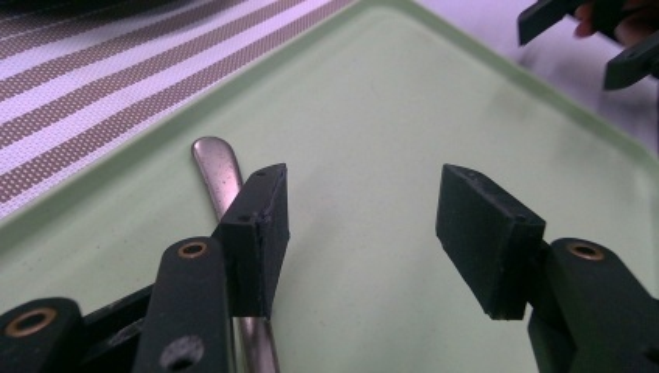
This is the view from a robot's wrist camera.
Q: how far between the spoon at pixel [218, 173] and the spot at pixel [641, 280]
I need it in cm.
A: 24.2
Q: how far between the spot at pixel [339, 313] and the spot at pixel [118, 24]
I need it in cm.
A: 19.6
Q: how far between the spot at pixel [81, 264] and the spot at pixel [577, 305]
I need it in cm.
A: 14.4
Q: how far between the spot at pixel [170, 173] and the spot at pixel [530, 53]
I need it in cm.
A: 33.0
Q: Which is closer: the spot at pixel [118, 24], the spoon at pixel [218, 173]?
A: spoon at pixel [218, 173]
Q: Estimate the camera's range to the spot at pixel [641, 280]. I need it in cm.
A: 19.4
